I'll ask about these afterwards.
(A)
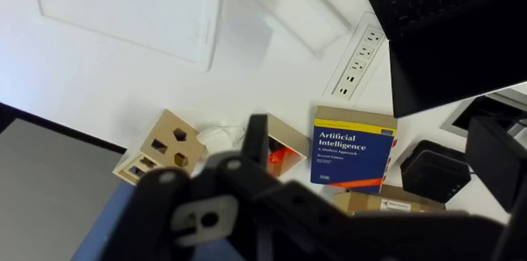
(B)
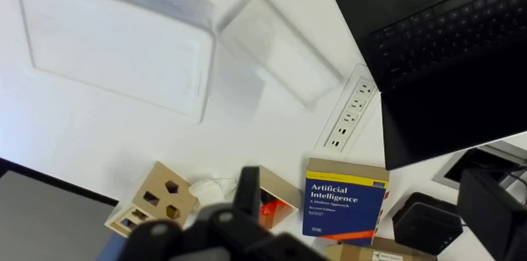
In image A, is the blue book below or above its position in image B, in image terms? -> above
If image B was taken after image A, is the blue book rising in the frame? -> no
